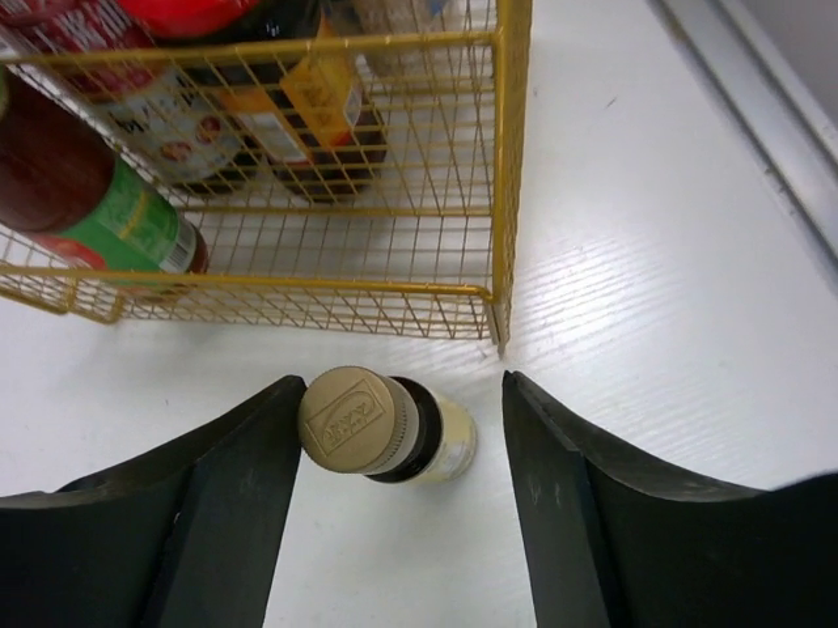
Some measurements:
How far is the red-lidded jar near <304, 107> laterally from where the fingertips are? Answer in a sentence. My estimate is 4.3 cm left.
Robot, how far are your fingertips from the tall bottle near <71, 195>? Tell me briefly. 15.8 cm.
In the direction the fingers point, how far is the red-lidded jar near <304, 107> ahead of the jaws? Tell me briefly. Close to 12.6 cm.
Is the silver-lidded white jar near <382, 428> less than 6 cm from where the fingers end? yes
